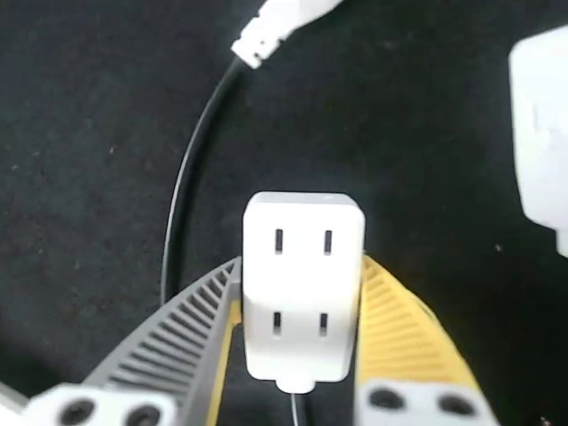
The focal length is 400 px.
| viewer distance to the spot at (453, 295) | 12.9 centimetres |
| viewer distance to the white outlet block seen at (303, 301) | 11.0 centimetres |
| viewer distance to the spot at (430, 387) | 7.7 centimetres |
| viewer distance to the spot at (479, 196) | 12.5 centimetres |
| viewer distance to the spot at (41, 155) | 14.0 centimetres |
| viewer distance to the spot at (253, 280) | 11.0 centimetres |
